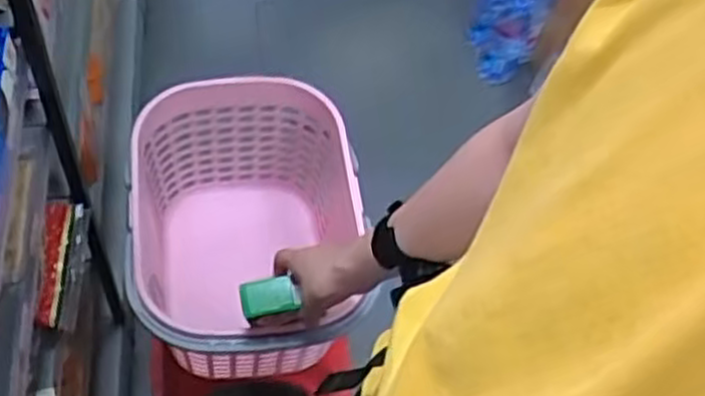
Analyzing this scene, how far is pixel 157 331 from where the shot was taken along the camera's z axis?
921 millimetres

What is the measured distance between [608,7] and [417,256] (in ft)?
1.298

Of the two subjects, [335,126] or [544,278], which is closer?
[544,278]

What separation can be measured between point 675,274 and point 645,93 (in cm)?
7.5

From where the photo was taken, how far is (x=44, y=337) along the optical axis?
1054 mm

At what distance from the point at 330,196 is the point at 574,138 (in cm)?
91.4

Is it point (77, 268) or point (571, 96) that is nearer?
point (571, 96)

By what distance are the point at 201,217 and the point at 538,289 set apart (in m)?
1.000

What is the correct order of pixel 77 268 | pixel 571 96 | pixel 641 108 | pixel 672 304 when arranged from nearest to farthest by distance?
1. pixel 672 304
2. pixel 641 108
3. pixel 571 96
4. pixel 77 268

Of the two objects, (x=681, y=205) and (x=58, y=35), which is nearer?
(x=681, y=205)

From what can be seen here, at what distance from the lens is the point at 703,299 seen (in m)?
0.260

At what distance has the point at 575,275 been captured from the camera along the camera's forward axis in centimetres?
32.4

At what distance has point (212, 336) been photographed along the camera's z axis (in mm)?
918

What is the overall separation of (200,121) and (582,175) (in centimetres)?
91.3

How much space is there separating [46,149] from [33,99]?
70 millimetres

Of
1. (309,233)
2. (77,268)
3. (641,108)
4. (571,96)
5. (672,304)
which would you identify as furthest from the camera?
(309,233)

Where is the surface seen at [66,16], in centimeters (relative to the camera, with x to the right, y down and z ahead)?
(-45.8, -29.1, 123.7)

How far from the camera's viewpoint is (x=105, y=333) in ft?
5.095

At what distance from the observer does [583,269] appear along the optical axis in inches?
12.56

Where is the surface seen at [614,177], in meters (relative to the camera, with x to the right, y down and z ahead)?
(0.098, -0.007, 0.314)

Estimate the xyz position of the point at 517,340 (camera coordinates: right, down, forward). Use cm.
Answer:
(7.2, 6.3, 35.7)

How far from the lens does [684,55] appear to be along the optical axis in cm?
30.3

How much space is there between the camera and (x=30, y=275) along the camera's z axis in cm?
89.7
